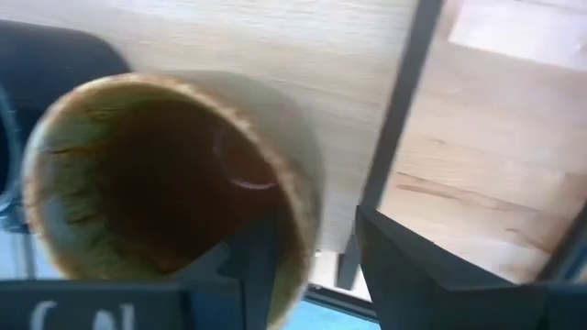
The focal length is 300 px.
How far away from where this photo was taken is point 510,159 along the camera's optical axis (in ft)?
1.032

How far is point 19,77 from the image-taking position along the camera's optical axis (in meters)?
0.129

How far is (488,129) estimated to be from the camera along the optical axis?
30.9 cm

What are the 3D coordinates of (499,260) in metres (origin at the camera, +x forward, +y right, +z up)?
(0.352, 0.243, -0.114)

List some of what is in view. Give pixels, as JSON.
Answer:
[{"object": "olive mug", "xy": [156, 183]}]

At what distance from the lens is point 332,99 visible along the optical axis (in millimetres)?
182

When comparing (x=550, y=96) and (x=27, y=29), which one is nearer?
(x=27, y=29)

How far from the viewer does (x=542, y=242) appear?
0.336 meters

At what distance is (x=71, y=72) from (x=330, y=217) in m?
0.173

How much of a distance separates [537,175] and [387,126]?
0.244m

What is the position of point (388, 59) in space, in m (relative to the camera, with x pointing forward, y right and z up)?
(0.169, 0.053, 0.060)

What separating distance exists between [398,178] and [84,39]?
30.9 cm

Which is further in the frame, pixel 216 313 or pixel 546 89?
pixel 546 89

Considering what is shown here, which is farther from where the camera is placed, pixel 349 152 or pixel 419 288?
pixel 349 152

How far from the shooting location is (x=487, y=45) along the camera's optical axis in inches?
11.22

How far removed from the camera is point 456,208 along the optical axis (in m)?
0.342

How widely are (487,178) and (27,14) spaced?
1.396 ft

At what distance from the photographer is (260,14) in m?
0.173
